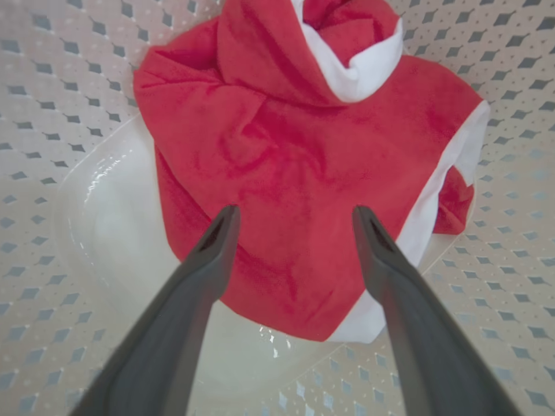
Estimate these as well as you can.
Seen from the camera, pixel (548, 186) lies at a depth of 13 cm.
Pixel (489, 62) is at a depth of 13 cm.
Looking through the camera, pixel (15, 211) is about 13 cm away.
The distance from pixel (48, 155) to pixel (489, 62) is 23 cm.
